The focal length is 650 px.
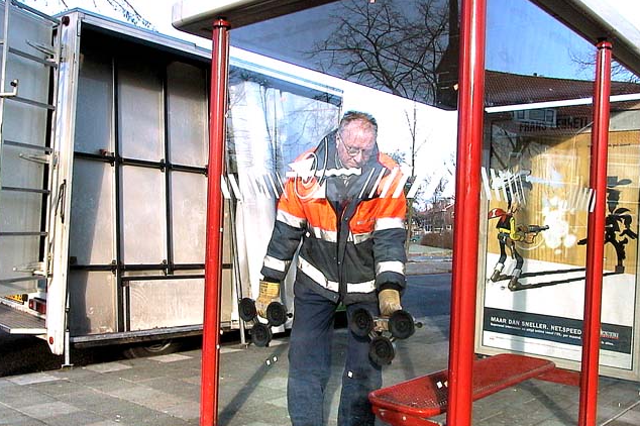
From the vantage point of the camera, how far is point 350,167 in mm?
4156

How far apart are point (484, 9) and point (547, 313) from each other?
417cm

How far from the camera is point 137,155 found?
727 centimetres

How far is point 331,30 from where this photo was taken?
424 cm

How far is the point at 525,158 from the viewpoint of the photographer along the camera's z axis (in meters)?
6.50

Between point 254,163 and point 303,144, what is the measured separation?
1.58 feet

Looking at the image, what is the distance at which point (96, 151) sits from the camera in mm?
6867

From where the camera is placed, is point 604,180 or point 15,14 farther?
point 15,14

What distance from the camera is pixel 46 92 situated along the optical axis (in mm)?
6311

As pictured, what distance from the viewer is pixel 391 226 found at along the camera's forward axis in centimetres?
395

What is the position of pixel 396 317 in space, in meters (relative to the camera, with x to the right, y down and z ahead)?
(0.44, 0.61, 3.73)

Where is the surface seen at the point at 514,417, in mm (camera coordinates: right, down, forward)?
(1553, 1634, 5132)

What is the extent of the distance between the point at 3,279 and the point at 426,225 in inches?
160

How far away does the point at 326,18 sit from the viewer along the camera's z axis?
409 cm

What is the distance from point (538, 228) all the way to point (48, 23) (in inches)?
206

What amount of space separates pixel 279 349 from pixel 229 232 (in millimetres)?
1589

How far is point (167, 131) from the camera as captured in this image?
7573 millimetres

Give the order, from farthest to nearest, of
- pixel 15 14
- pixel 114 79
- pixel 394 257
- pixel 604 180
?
pixel 114 79
pixel 15 14
pixel 604 180
pixel 394 257

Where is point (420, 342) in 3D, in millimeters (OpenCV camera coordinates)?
(1317, 1703, 8441)

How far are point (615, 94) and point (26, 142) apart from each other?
18.0ft

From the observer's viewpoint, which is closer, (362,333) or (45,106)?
(362,333)

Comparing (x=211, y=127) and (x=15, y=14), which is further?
(x=15, y=14)

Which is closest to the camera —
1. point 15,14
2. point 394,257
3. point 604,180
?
point 394,257
